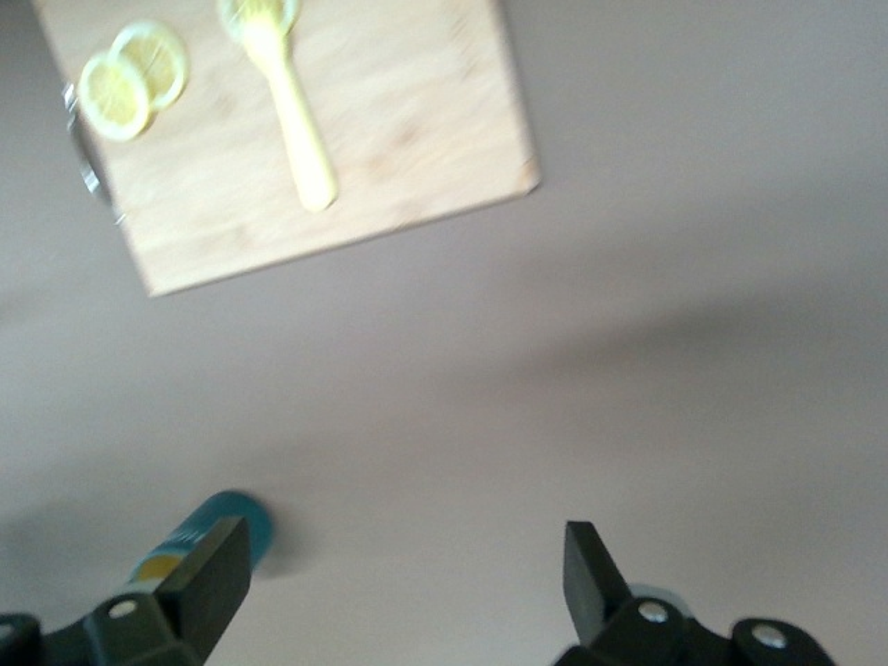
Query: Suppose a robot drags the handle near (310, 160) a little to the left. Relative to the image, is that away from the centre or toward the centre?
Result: away from the centre
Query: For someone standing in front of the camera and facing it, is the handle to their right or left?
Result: right
